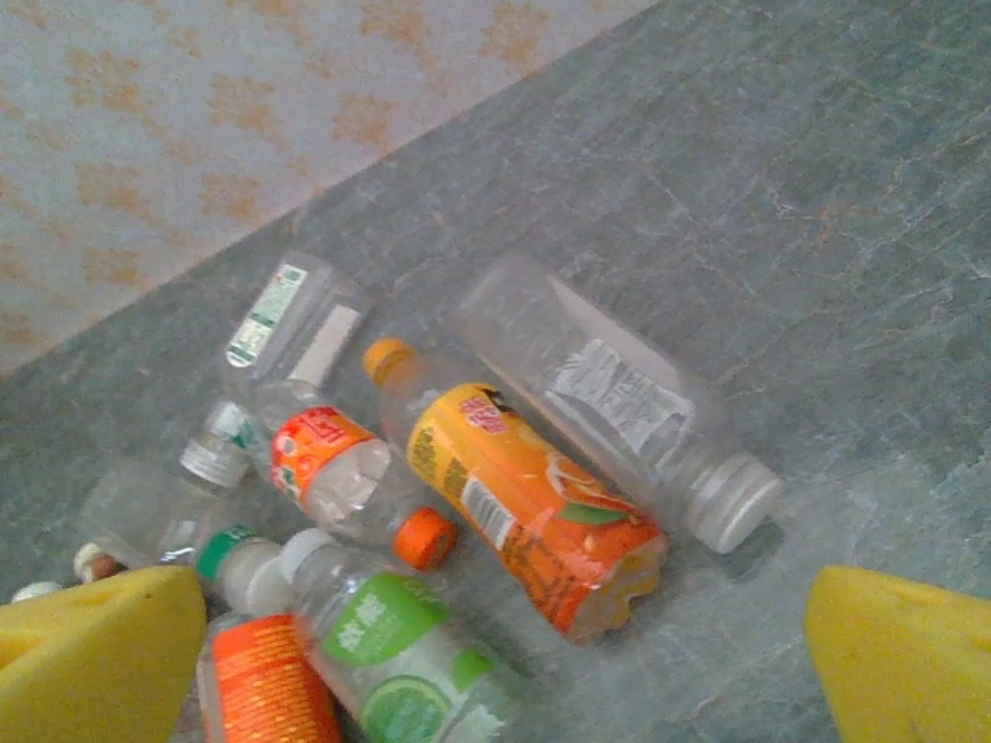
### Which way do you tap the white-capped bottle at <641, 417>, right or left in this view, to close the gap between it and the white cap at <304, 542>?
left

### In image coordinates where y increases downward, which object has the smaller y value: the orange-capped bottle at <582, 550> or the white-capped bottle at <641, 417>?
the white-capped bottle

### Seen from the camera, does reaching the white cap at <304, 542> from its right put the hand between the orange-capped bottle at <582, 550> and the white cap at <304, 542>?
yes

